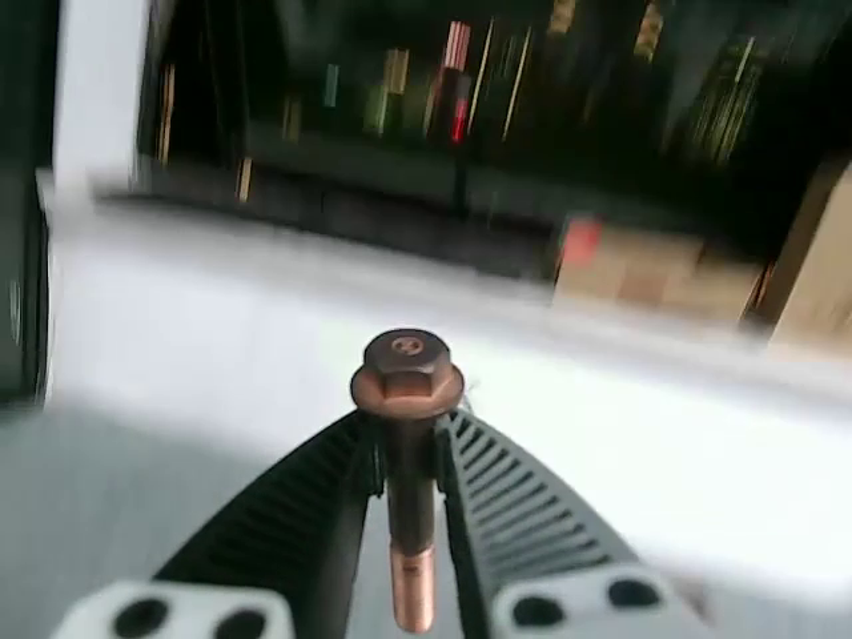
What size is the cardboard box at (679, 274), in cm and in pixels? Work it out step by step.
Physical size ≈ 20.1 cm
Edges: (562, 256), (755, 287)
Size in pixels = √((755 − 562)² + (287 − 256)²) = 195 px
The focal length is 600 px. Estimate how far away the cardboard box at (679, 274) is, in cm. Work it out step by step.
Depth = focal length × physical size ÷ size in pixels = 600 × 20.1 ÷ 195 = 61.8 cm
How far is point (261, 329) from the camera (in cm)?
64.8
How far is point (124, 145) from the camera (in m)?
0.714
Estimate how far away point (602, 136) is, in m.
0.684
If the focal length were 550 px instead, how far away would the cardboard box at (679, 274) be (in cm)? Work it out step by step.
Depth = focal length × physical size ÷ size in pixels = 550 × 20.1 ÷ 195 = 56.7 cm
